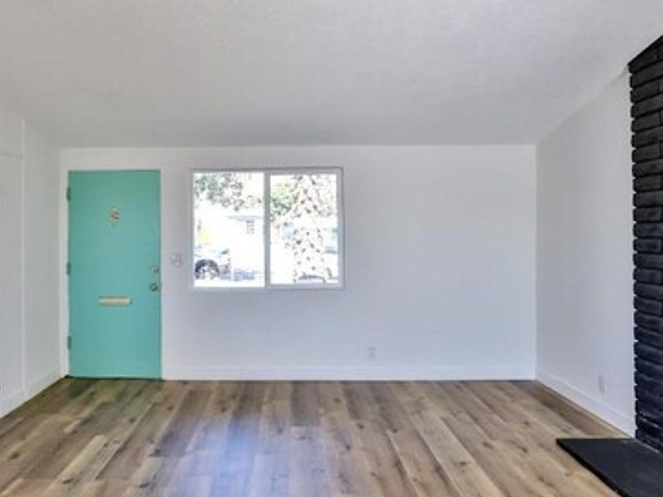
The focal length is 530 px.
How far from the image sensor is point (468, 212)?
16.6ft

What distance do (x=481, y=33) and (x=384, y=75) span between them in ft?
2.25

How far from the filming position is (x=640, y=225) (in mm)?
3644

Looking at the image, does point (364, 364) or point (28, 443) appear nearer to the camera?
point (28, 443)

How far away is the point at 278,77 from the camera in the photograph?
3.58 metres

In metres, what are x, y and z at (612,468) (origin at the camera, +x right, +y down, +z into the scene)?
(1.55, 1.23, 3.24)

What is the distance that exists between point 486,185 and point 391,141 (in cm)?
99

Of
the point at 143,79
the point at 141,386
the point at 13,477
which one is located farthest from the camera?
the point at 141,386

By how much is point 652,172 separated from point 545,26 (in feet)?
3.78

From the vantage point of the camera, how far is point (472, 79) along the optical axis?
3.77m

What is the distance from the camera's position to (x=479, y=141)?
4.93m

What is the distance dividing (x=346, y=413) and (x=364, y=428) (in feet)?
1.00

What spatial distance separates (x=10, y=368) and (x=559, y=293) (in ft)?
14.7

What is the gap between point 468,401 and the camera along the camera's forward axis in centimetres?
446

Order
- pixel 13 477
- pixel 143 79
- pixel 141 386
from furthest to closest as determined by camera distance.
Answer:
pixel 141 386, pixel 143 79, pixel 13 477

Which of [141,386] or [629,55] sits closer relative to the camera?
[629,55]

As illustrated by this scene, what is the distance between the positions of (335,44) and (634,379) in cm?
291

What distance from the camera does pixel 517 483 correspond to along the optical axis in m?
3.07

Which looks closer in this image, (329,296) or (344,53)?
(344,53)

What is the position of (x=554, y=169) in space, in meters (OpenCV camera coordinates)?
(1.87, -0.69, 4.76)

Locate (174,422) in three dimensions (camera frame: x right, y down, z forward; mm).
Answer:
(-1147, 1262, 3760)

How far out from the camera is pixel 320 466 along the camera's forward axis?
10.4ft

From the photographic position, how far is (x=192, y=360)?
482 cm
